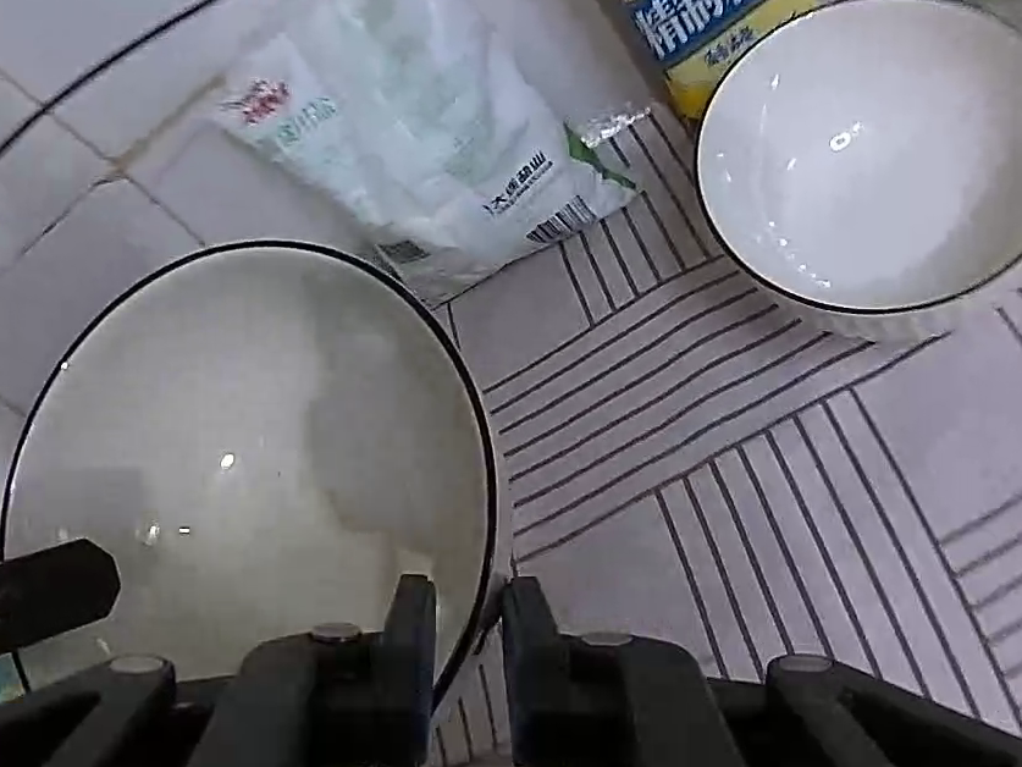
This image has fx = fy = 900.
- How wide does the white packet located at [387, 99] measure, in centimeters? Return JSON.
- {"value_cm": 8.5}
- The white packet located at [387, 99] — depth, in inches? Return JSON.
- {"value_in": 12.5}
